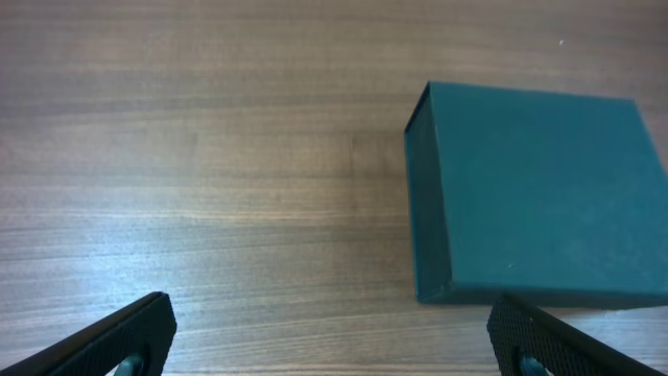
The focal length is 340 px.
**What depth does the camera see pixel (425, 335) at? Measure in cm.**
approximately 28.8 centimeters

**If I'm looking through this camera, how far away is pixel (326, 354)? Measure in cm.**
approximately 27.4 centimeters

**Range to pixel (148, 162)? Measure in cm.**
approximately 33.4 centimeters

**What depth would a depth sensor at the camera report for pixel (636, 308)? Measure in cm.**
approximately 29.3 centimeters

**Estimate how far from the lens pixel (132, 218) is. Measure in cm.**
approximately 30.8 centimeters

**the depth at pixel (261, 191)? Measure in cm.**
approximately 33.1 centimeters

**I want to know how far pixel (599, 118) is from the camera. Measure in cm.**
approximately 30.3 centimeters

